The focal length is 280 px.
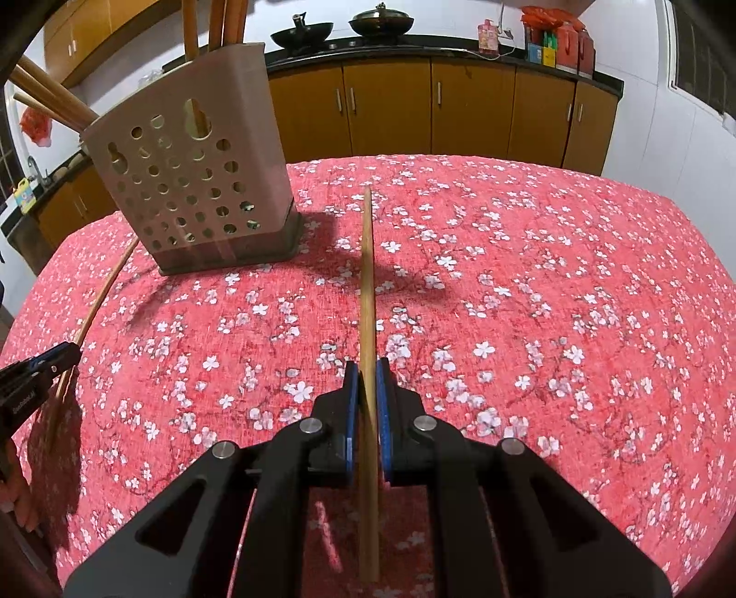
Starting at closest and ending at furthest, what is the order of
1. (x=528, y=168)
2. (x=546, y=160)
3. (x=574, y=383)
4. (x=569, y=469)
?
1. (x=569, y=469)
2. (x=574, y=383)
3. (x=528, y=168)
4. (x=546, y=160)

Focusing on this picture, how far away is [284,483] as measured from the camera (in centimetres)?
5.2

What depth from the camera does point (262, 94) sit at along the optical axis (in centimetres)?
13.0

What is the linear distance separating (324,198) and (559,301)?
0.673ft

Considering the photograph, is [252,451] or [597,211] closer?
[252,451]

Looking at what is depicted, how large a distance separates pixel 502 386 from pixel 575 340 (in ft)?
0.193

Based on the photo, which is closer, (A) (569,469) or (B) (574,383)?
(A) (569,469)

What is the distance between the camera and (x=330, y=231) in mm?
210

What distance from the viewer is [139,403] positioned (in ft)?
0.404

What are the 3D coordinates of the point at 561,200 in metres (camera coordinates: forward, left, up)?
(0.231, -0.200, 0.101)

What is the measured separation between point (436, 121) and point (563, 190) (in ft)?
3.665

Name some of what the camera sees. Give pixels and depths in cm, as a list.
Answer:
- beige perforated holder (193, 183): 14.1 cm

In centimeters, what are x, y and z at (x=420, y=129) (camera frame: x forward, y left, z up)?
(114.6, -24.9, 79.0)

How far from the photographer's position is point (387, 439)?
0.071 meters

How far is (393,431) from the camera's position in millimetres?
74

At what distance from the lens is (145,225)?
160 mm

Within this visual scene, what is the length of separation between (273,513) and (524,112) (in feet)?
5.207

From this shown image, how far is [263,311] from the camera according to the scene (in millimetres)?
163
